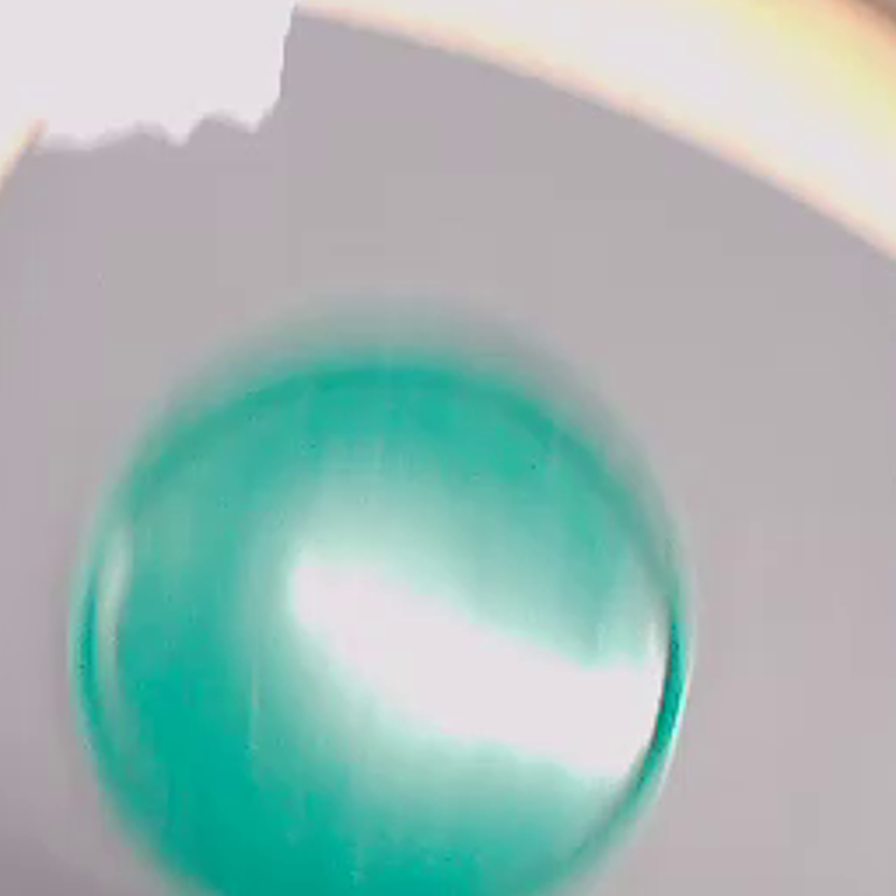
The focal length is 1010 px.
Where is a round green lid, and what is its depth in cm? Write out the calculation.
Pixel: (379, 645)
Opposite edges: (75, 652), (684, 652)
Apparent size = 684 − 75 = 609 px
Real size ≈ 8.7 cm
Distance from the camera = focal length × real size ÷ apparent size = 1010 × 8.7 ÷ 609 = 14.4 cm
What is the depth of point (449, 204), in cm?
14.8
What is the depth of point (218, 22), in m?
0.156
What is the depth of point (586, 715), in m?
0.134
